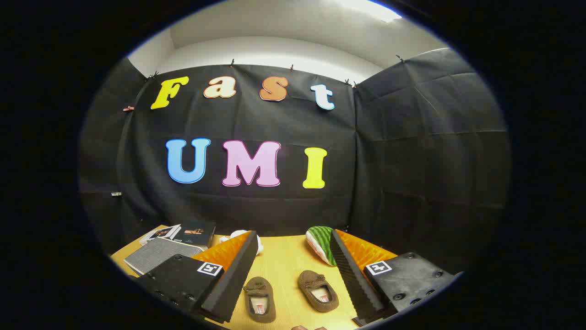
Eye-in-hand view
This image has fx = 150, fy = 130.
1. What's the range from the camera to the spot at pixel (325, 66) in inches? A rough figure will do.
46
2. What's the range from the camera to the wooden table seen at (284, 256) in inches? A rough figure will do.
23
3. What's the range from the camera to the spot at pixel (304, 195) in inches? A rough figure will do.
41
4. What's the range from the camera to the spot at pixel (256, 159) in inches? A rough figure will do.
37
